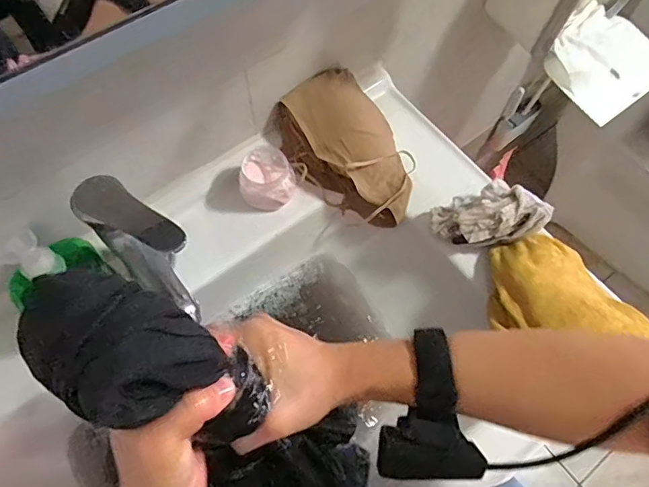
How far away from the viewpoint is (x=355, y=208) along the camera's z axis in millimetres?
629

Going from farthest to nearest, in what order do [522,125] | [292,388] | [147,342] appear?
1. [522,125]
2. [292,388]
3. [147,342]

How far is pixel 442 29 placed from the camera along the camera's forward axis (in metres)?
0.707

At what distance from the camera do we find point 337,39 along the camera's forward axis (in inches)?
23.29

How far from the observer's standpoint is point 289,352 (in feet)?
1.101

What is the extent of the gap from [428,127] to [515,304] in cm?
26.2

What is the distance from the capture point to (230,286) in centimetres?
63.6

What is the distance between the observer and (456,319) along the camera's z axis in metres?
0.620

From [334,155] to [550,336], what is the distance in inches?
13.01

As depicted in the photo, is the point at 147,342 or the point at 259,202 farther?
the point at 259,202

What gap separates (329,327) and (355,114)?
0.909 feet

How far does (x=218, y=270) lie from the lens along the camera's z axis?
58.8 cm

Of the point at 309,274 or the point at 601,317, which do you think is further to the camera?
the point at 309,274

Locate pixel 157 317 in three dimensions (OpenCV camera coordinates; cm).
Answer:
(-8.1, 3.6, 23.7)

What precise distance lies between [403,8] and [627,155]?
0.773 m

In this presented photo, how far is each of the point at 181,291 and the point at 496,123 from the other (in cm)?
101.8

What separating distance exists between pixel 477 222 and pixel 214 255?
1.023 feet

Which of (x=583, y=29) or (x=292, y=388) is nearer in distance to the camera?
(x=292, y=388)

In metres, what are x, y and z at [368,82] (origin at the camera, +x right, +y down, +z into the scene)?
(0.064, -0.231, 0.693)

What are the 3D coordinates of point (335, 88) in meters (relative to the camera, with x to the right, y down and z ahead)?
(0.014, -0.191, 0.596)

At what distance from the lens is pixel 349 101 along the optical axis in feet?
1.962

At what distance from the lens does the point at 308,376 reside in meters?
0.336

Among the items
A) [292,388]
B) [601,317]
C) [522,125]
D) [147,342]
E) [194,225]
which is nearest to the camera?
[147,342]
